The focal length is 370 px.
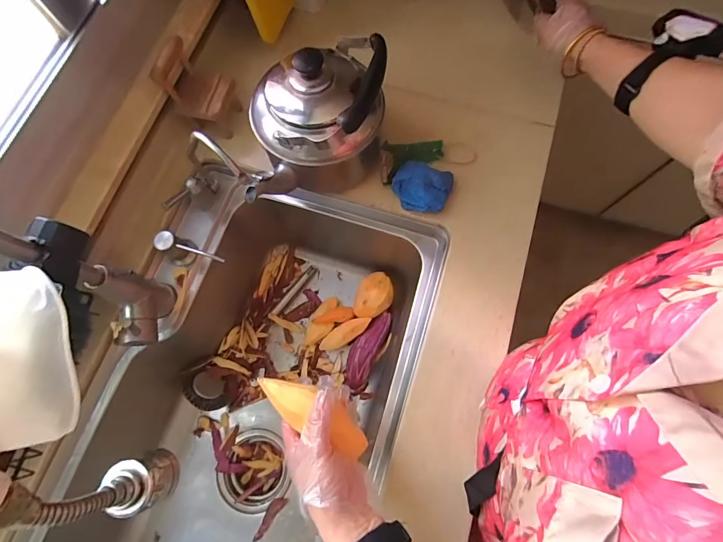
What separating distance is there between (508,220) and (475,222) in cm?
5.0

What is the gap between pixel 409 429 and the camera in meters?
0.49

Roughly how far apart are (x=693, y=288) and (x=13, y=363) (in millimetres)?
423

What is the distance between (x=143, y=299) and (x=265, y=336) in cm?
27.8

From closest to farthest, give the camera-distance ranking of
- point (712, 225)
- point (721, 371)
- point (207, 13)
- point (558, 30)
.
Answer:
point (721, 371) < point (712, 225) < point (558, 30) < point (207, 13)

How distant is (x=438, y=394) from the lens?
1.632 ft

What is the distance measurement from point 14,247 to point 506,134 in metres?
0.63

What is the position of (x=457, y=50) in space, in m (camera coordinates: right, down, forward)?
(0.194, -0.448, 0.752)

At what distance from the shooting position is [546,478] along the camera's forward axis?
223mm

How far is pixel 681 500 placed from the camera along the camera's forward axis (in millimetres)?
164

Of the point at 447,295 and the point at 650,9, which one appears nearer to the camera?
the point at 447,295

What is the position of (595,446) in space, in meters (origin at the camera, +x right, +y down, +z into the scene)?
(0.128, 0.096, 0.203)

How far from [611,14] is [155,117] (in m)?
0.83

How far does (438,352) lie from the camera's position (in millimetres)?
506

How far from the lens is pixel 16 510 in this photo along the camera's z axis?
0.22 meters

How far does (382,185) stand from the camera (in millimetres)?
575

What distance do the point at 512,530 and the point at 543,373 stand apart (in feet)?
0.35

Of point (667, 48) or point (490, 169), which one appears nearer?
point (667, 48)

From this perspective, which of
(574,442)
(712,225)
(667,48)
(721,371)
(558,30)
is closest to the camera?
(721,371)

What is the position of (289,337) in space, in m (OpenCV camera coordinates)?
(-0.145, 0.133, 0.747)

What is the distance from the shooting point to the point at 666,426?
0.18m

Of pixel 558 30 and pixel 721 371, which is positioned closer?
pixel 721 371

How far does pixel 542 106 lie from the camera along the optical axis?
59.0cm
